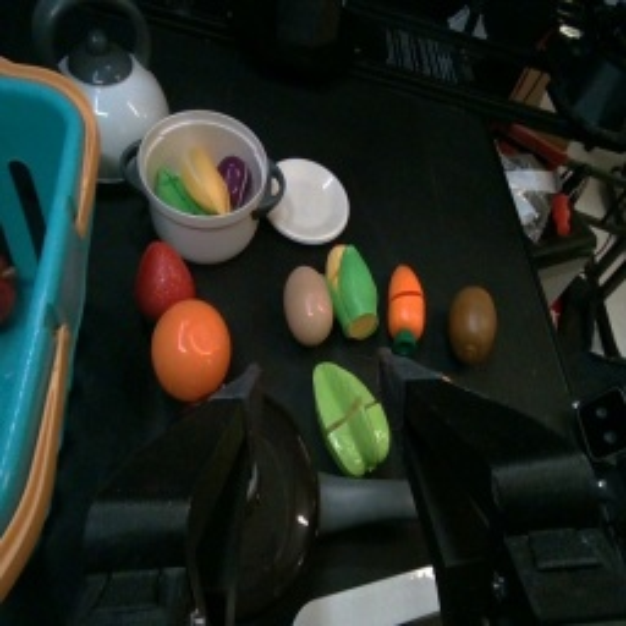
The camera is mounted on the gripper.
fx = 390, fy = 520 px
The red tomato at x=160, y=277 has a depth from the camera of 0.316 metres.
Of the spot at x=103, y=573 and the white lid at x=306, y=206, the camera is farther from the white lid at x=306, y=206.
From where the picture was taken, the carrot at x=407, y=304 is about 0.368 metres away.
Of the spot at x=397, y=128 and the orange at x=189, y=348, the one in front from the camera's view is the orange at x=189, y=348.
